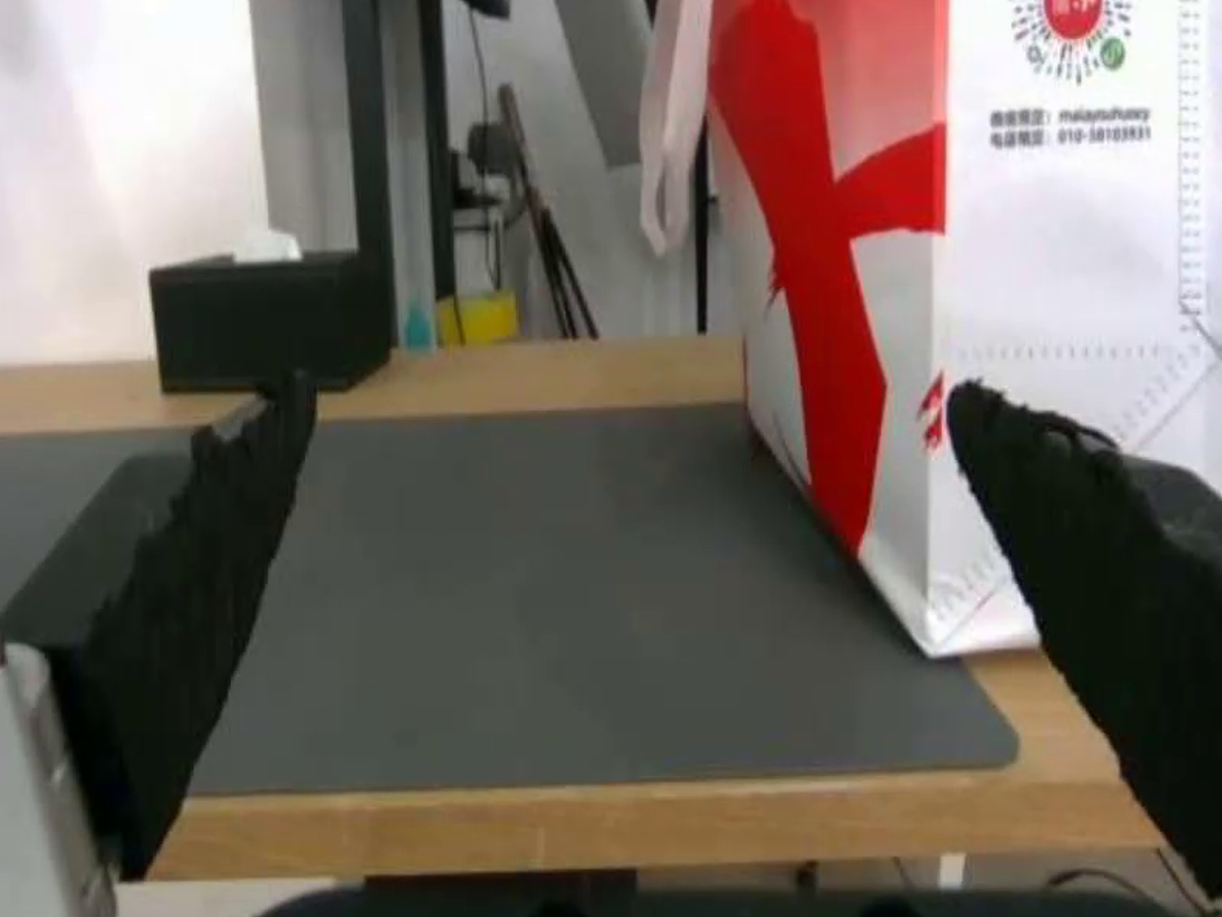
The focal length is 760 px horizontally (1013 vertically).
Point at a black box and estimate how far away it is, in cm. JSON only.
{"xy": [237, 326], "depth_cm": 71.7}
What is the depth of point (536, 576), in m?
0.39
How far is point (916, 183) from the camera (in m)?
0.29
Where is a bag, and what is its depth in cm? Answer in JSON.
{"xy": [939, 36], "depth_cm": 28.0}
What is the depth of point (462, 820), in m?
0.26
